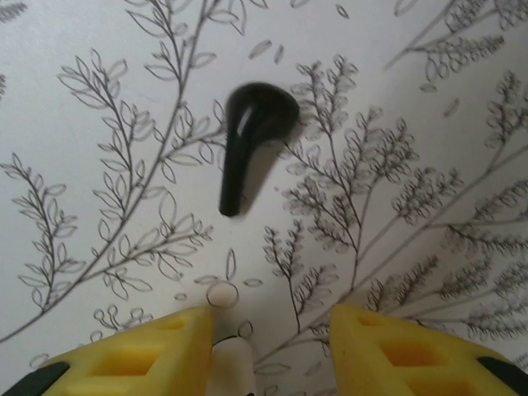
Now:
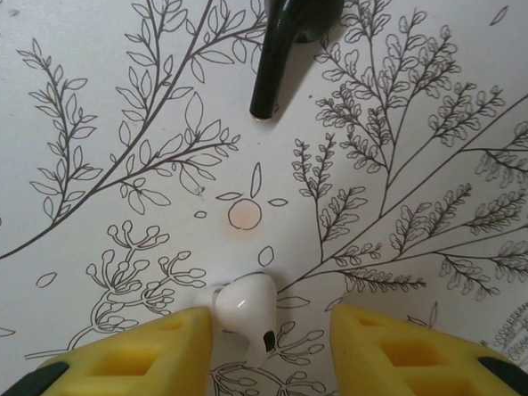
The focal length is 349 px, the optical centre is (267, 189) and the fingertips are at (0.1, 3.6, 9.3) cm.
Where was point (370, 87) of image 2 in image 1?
[333, 177]
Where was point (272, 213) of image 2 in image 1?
[248, 292]
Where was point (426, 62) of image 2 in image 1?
[385, 152]
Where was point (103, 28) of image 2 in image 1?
[77, 140]
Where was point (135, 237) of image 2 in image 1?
[121, 319]
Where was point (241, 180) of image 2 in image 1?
[217, 265]
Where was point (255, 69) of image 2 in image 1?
[221, 169]
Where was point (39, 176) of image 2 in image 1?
[27, 271]
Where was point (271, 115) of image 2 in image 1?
[238, 211]
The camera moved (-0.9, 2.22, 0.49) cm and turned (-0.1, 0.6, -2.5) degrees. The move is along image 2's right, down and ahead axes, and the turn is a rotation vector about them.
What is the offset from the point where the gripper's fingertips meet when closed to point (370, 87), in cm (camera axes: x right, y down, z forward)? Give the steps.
Match in image 1: (333, 177)
Lens distortion: small
Corrected for the turn = (333, 177) rotated by (0.1, -0.6, 2.5) degrees = (330, 179)
Parallax in y = 179 − 87 = 92 px
Pixels from centre = 179 − 189 = -10 px
Depth = (focal length × move down − pixels from centre × move ahead) / parallax = (349 × 2.22 − (-10) × 0.49) / 92 = (774.78 − (-4.9)) / 92 = 779.68 / 92 = 8.5 cm
Right of the camera = (x − centre x) × depth / focal length = (370 − 267) × 8.5 / 349 = 2.5 cm
Down from the camera = (y − centre y) × depth / focal length = (87 − 189) × 8.5 / 349 = -2.5 cm
From the fingertips = (right, down, depth) − fingertips = (2.5, -2.5, 8.5) − (0.1, 3.6, 9.3) = (2.4, -6.1, -0.8) cm
If I closed now, would that point be between the fingertips? no
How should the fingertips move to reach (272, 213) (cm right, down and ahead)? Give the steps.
Match in image 1: (248, 292)
Lens distortion: small
Corrected for the turn = (248, 292) rotated by (0.1, -0.6, 2.5) degrees = (240, 290)
Parallax in y = 290 − 213 = 77 px
Pixels from centre = 290 − 189 = 101 px
Depth = (focal length × move down − pixels from centre × move ahead) / parallax = (349 × 2.22 − 101 × 0.49) / 77 = (774.78 − 49.49) / 77 = 725.29 / 77 = 9.4 cm
Right of the camera = (x − centre x) × depth / focal length = (272 − 267) × 9.4 / 349 = 0.1 cm
Down from the camera = (y − centre y) × depth / focal length = (213 − 189) × 9.4 / 349 = 0.6 cm
From the fingertips = (right, down, depth) − fingertips = (0.1, 0.6, 9.4) − (0.1, 3.6, 9.3) = (0.0, -3.0, 0.1) cm
If I closed now, would that point be between the fingertips? no
